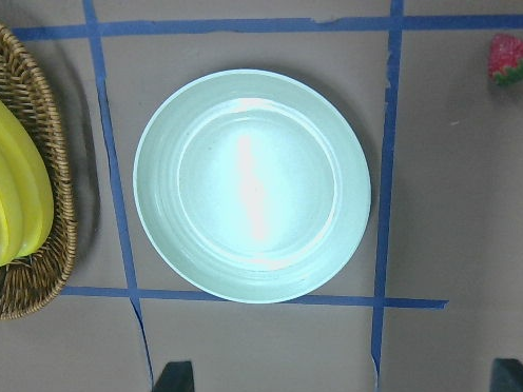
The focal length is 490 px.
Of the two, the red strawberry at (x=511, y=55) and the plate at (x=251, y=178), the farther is the plate.
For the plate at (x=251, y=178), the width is 19.4 cm.
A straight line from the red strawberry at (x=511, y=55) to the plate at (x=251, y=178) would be 21.7 cm long.
